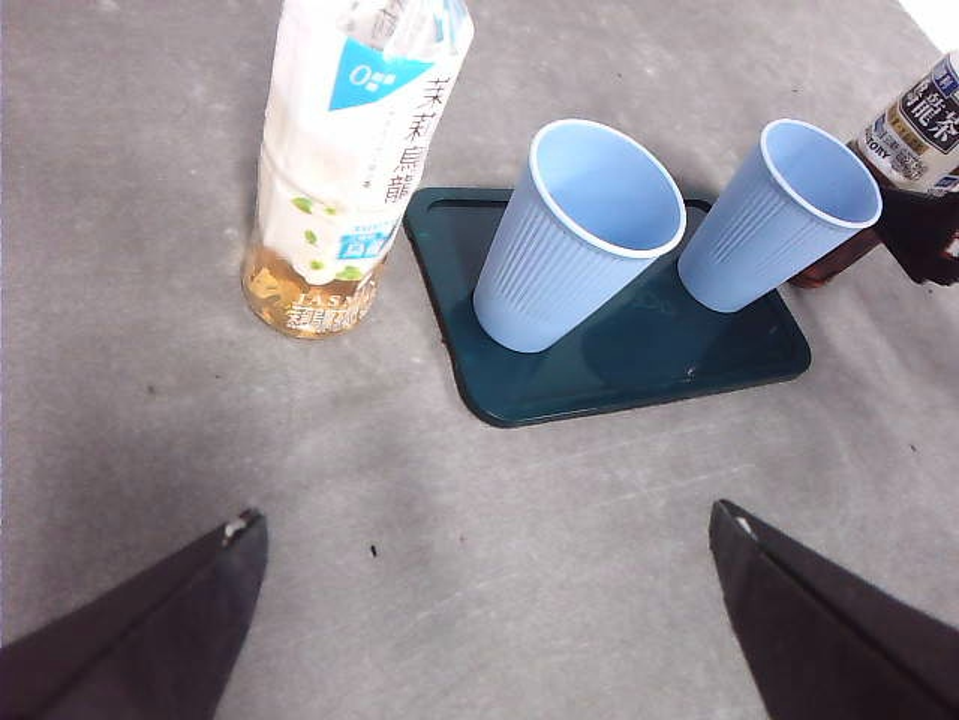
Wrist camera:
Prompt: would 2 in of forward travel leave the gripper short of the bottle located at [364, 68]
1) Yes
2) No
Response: 1

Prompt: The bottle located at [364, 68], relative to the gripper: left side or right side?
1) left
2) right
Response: 1

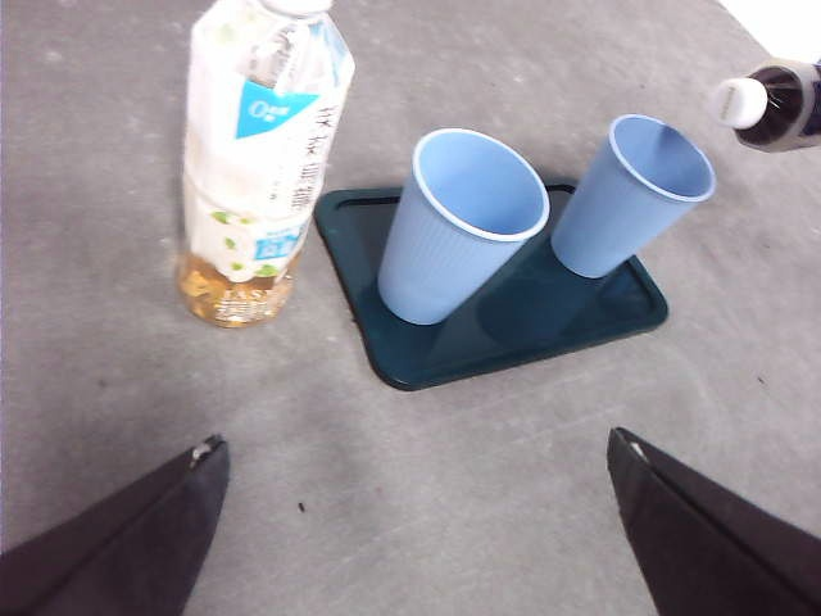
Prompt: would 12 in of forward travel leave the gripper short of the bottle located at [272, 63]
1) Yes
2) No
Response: 2

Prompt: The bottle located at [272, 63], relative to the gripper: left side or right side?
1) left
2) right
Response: 1

